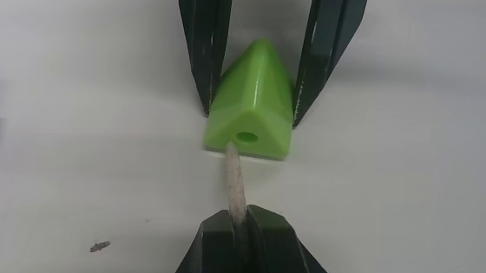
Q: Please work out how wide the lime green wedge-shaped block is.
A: 1.1 inches
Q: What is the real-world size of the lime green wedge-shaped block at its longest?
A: 1.5 inches
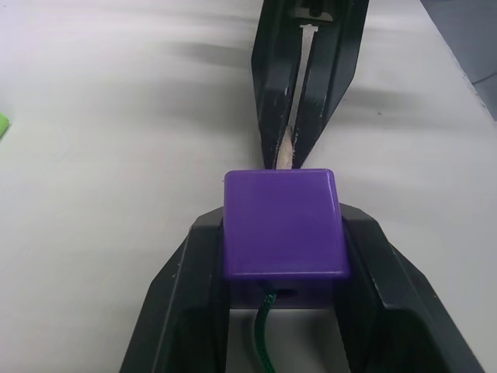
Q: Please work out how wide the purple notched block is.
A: 1.1 inches
